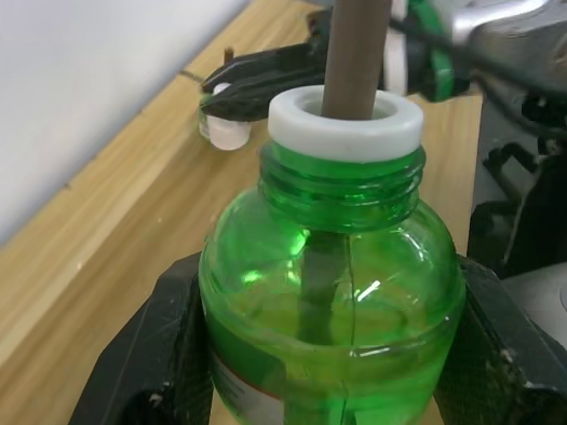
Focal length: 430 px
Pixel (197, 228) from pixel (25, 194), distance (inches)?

4.4

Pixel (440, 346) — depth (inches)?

2.6

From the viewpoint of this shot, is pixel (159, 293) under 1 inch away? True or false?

False.

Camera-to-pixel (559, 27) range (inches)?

8.4

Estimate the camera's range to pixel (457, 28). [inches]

8.6

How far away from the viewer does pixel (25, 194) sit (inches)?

10.8

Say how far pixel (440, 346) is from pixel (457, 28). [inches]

7.9

